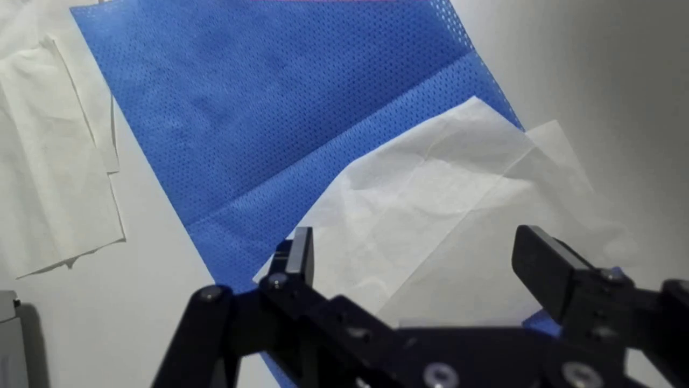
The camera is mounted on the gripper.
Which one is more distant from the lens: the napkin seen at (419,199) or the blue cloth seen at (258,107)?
blue cloth
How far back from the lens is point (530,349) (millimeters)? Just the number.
78
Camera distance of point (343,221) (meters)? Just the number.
0.254
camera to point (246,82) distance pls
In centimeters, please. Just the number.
27.3
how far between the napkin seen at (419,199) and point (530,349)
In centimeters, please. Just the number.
16.3
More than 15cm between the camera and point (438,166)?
Yep
